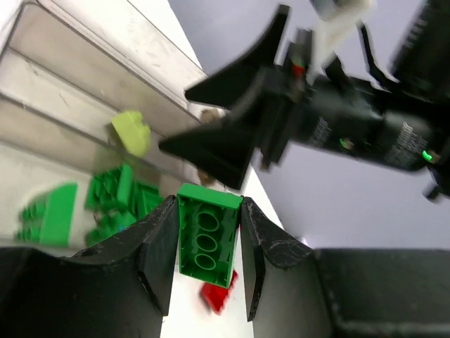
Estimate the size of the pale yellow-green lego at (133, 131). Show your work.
Actual size ≈ 4.6 cm
Edge pixels: (123, 112), (145, 152)
Size in pixels = √((145 - 123)² + (152 - 112)²) = 46 px
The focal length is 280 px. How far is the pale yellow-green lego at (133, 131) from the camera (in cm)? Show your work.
Distance = focal length × actual size / size in pixels = 280 × 4.6 / 46 = 28.0 cm
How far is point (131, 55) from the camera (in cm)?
32.8
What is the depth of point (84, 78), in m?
0.259
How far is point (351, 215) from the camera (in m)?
0.601
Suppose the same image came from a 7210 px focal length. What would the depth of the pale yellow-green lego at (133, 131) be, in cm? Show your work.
Distance = focal length × actual size / size in pixels = 7210 × 4.6 / 46 = 721.0 cm
